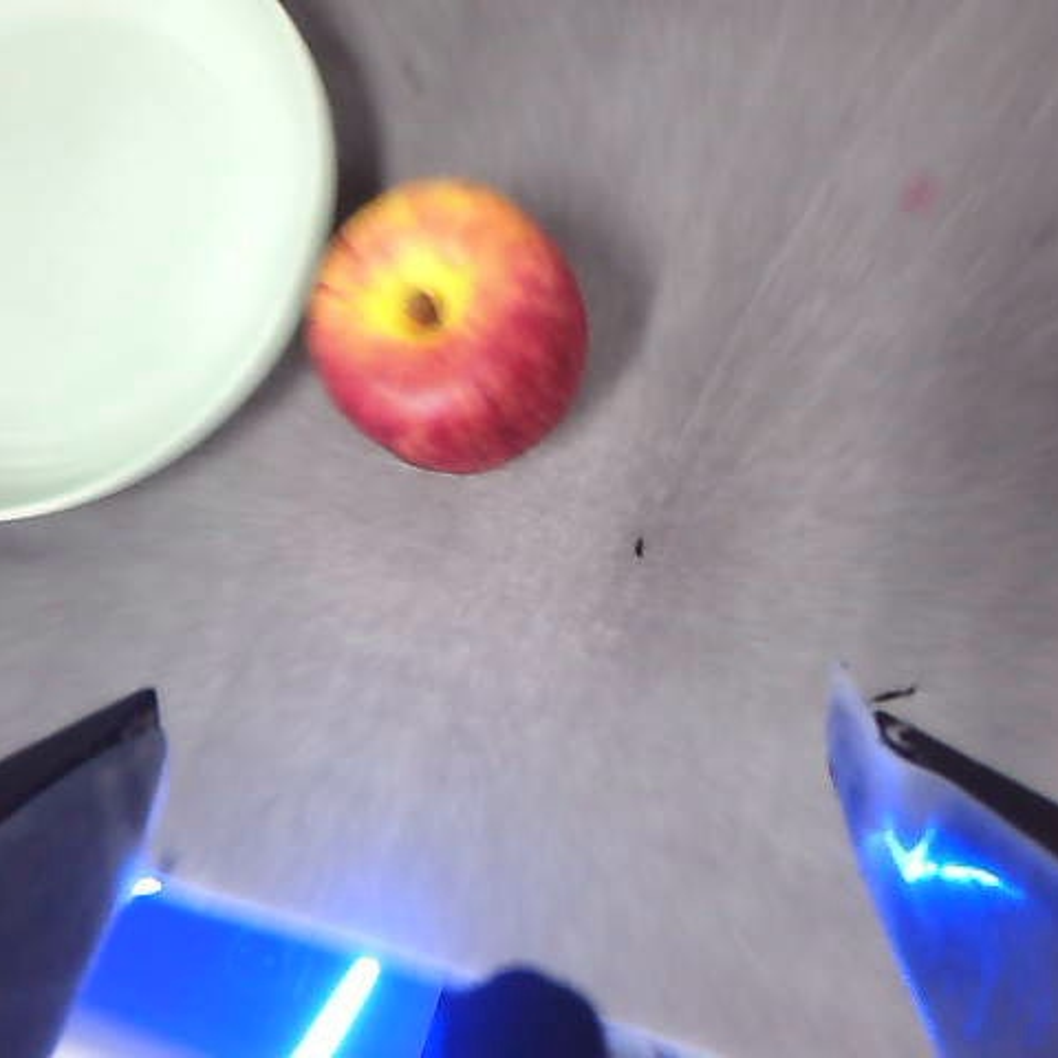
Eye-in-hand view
> How wide do my fingers need to spread to hold the apple at pixel (448, 325)? Roughly is fine.
about 0.07 m
> Which of these two is further from the camera: the plate at pixel (27, 245), the apple at pixel (448, 325)?
the plate
> How far is the table at pixel (774, 441) from where the picture was taken? Roughly is fine.
about 0.29 m
